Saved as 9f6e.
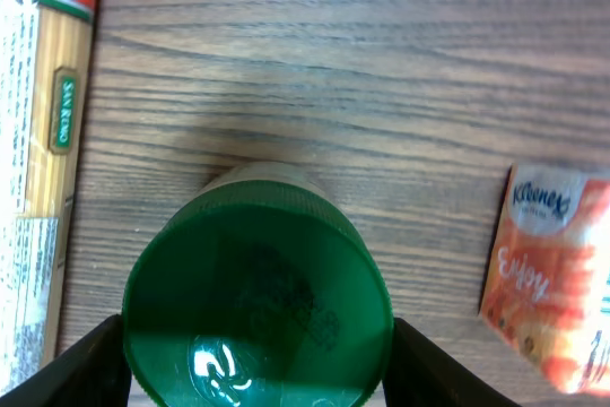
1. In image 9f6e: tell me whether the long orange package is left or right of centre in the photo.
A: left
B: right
B
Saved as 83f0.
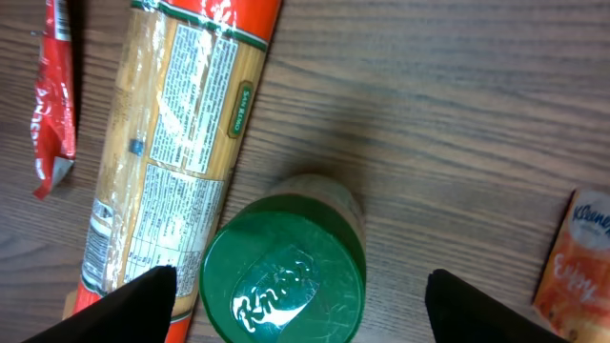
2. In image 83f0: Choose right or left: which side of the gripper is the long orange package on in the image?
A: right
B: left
A
